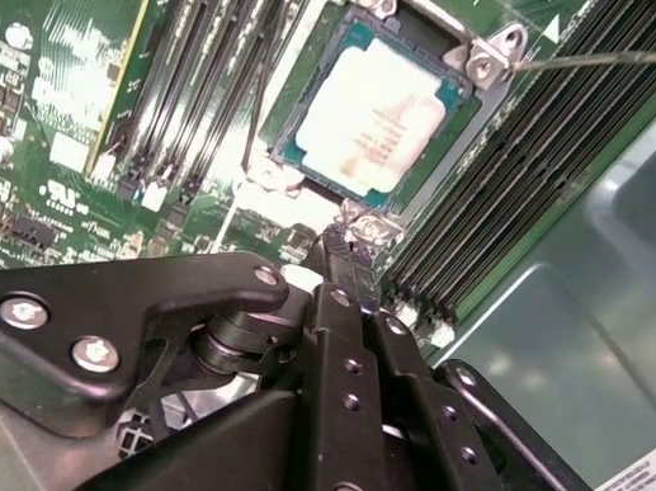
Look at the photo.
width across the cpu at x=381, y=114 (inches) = 1.7
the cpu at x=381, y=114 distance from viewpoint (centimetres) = 17.7
